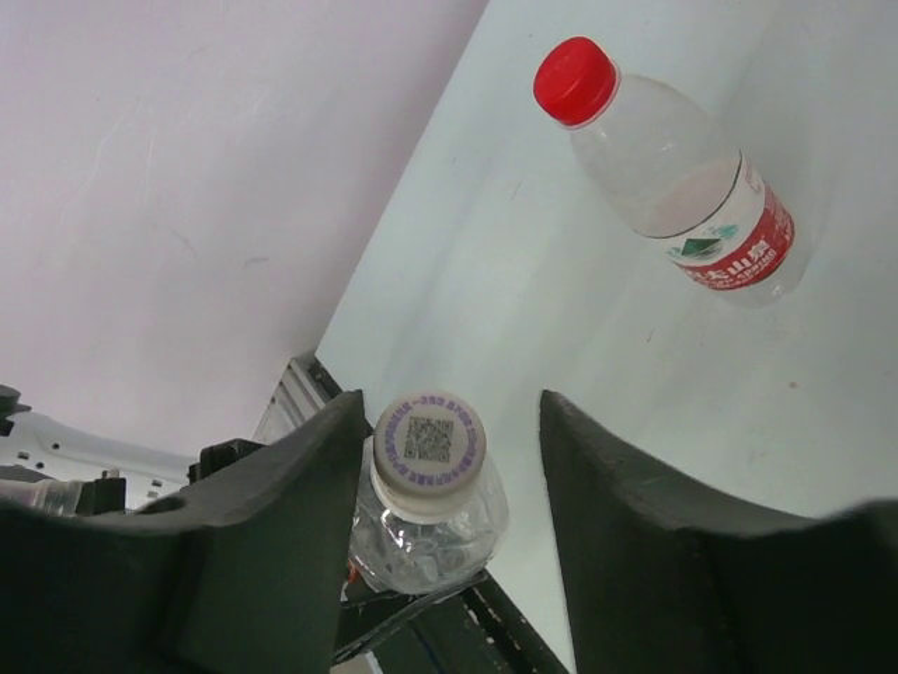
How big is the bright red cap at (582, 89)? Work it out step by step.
Physical size ≈ 3.2 cm
Opposite edges: (548, 55), (601, 108)
Apparent size = sqrt((601 - 548)^2 + (108 - 55)^2) = 75 px
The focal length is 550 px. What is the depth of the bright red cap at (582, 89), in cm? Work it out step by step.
Distance = focal length * physical size / apparent size = 550 * 3.2 / 75 = 23.5 cm
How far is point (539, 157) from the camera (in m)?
0.57
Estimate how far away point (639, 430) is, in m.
0.40
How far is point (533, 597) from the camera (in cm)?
42.8
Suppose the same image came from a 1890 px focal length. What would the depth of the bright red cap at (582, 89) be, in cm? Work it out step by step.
Distance = focal length * physical size / apparent size = 1890 * 3.2 / 75 = 80.6 cm
